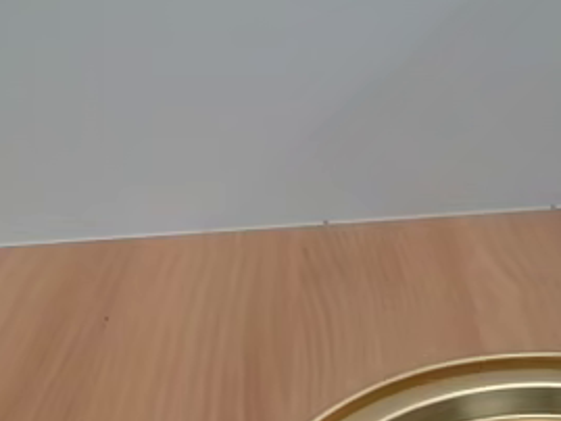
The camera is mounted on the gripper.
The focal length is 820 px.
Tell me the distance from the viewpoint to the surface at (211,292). 43.8 cm.
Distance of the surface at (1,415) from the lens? Estimated at 36.0 cm.
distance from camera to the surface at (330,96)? It's roughly 46.1 cm from the lens.
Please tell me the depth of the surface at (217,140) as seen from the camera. Roughly 47.6 cm from the viewpoint.
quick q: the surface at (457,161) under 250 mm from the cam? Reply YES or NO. NO.
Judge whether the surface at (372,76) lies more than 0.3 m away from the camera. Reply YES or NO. YES.
